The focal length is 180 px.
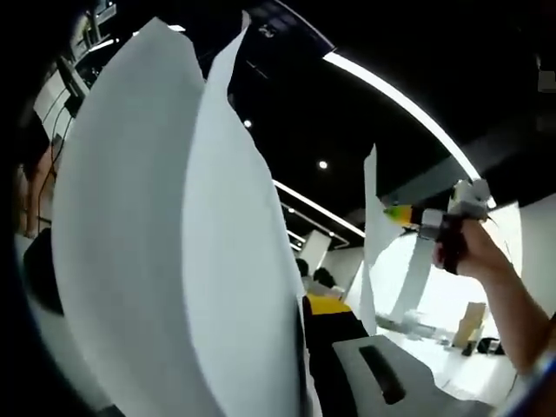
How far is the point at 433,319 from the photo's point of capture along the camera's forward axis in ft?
5.859

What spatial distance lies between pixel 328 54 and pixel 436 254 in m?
1.819

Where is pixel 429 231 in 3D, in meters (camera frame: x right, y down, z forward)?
(0.206, 0.035, 0.225)

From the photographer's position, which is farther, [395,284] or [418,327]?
[395,284]

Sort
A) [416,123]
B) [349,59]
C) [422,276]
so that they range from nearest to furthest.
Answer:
[349,59] < [416,123] < [422,276]

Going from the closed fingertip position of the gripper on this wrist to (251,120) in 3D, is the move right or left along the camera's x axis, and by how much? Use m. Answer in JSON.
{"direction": "left", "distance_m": 0.823}

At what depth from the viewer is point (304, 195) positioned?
15.381 feet

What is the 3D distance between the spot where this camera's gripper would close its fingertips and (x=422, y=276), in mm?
3500

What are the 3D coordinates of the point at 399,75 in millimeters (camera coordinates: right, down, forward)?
(1060, -1363, 1269)

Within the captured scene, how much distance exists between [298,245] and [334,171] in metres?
3.659

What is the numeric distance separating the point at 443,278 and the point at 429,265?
0.462m

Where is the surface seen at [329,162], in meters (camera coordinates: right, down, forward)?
(0.622, -0.829, 3.202)

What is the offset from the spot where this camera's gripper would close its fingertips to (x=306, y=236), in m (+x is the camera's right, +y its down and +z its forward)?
(0.393, 0.925, 6.283)

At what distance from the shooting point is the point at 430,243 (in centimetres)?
276.9

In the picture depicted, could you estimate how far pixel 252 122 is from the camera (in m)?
3.151

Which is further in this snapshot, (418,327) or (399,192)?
(399,192)

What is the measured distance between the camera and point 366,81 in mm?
1314

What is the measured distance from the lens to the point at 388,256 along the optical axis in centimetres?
377.9

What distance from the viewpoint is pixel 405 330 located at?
177.1cm

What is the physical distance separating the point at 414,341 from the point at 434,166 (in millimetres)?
2202

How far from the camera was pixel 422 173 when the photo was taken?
217.8 cm

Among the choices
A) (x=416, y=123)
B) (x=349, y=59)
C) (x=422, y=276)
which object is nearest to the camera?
(x=349, y=59)

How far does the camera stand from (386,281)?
10.975ft

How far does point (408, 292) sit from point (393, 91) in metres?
3.133

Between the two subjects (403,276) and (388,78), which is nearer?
(388,78)

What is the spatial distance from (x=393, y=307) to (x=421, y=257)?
43.09 inches

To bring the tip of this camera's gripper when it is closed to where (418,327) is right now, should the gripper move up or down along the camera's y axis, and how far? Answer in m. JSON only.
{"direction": "down", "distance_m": 1.464}
